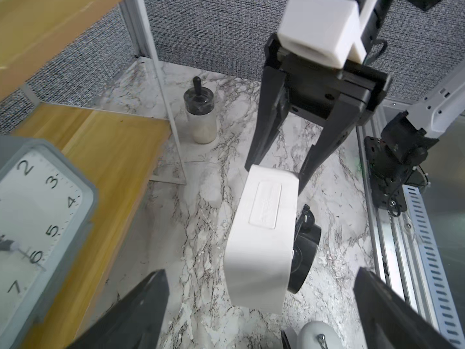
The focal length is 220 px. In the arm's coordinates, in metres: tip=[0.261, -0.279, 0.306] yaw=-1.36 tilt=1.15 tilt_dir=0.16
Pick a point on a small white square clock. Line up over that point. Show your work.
Small white square clock: pixel (18, 201)
Spot straight below the gripper: (238, 326)
Error right in the image: about -0.181 m
Error up in the image: about 0.061 m
Image right, in the arm's axes = (cos(yaw), sin(yaw)) = (cos(-1.36), sin(-1.36)) = (0.209, -0.978)
Image up, in the arm's axes = (-sin(yaw), cos(yaw)) = (0.978, 0.209)
Move = error right * image right + error up * image up = -0.181 * (0.209, -0.978) + 0.061 * (0.978, 0.209) = (0.022, 0.190) m
Target = tip + move = (0.261, -0.279) + (0.022, 0.190) = (0.283, -0.089) m
Distance to move = sqrt(0.022^2 + 0.190^2) = 0.191 m
Lined up before the move (within 0.02 m)? 0.191 >= 0.02, so no
